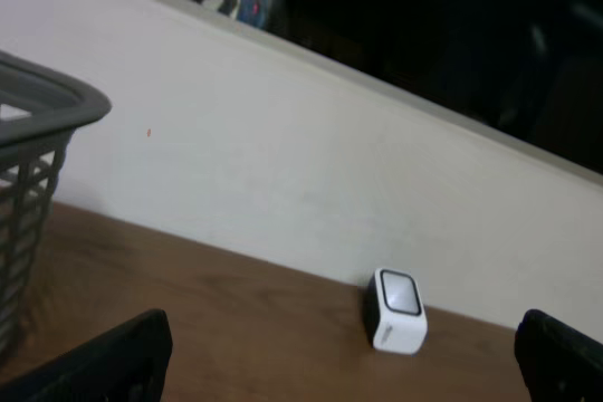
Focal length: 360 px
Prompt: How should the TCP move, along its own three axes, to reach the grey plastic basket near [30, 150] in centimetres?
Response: left: 19.4; up: 0.3; forward: 14.3

